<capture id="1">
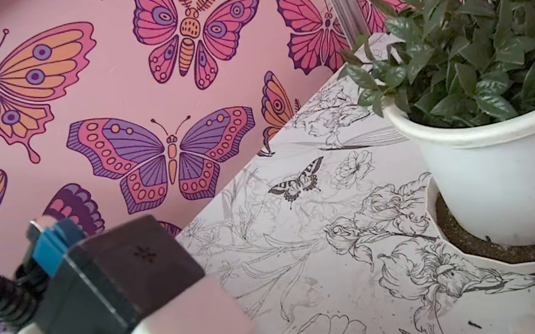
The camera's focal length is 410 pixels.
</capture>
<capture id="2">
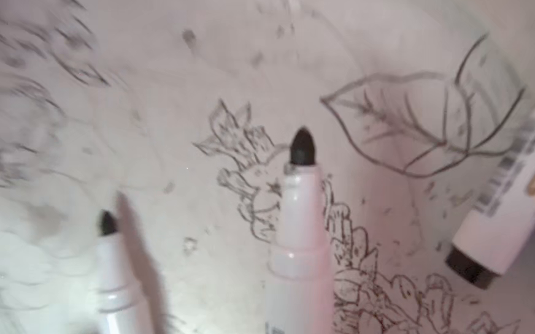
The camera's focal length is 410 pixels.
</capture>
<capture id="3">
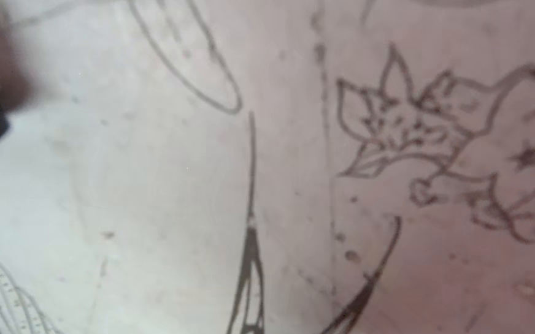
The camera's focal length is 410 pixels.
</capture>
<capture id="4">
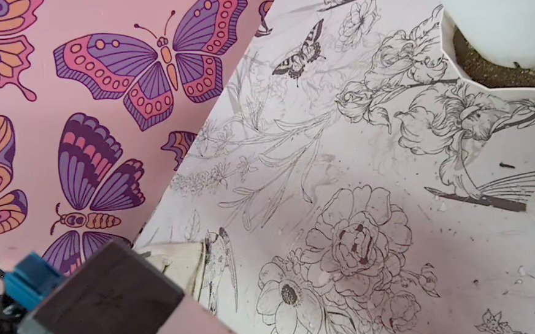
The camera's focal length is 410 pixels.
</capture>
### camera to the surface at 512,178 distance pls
11.1 inches.

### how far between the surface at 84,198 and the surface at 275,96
14.2 inches.

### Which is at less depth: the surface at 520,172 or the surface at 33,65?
The surface at 520,172.

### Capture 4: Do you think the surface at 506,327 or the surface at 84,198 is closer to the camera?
The surface at 506,327.

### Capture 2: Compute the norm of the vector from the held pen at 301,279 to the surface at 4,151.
4.1 inches.

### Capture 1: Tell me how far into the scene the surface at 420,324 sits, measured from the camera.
13.5 inches.

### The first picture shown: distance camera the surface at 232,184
26.5 inches.

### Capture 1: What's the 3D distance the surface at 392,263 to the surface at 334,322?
3.1 inches.

